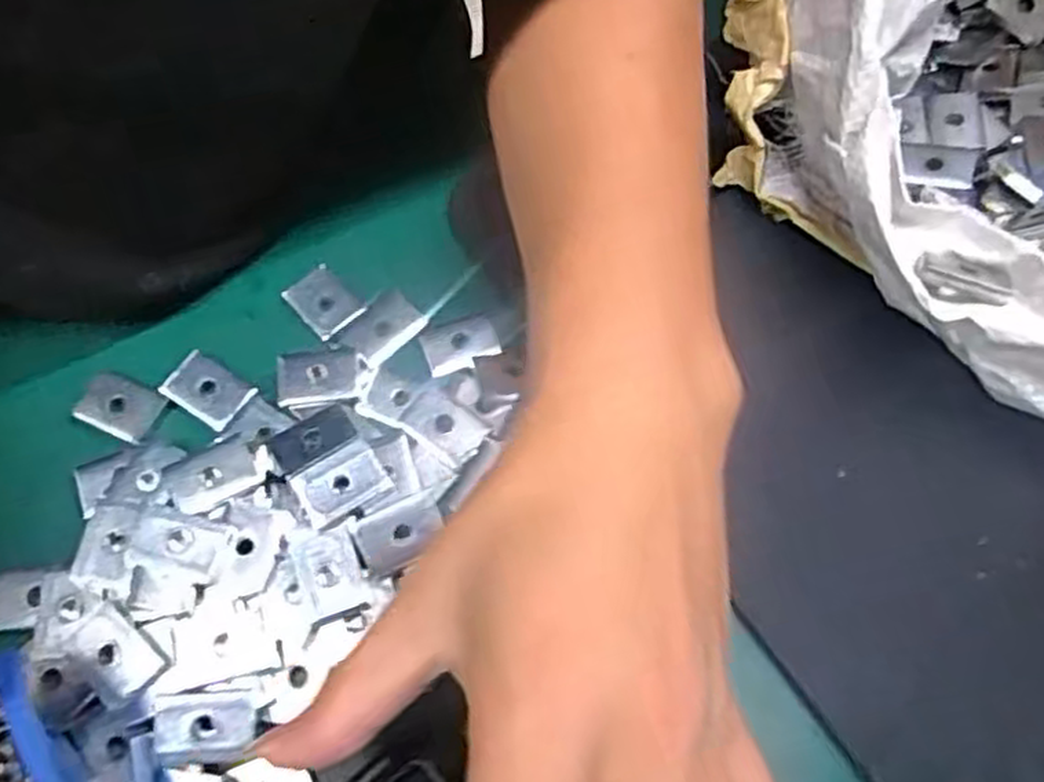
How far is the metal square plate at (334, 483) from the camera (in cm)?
27.6
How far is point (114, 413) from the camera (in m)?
0.293
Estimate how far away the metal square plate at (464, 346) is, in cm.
30.6
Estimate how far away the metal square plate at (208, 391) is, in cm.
30.0
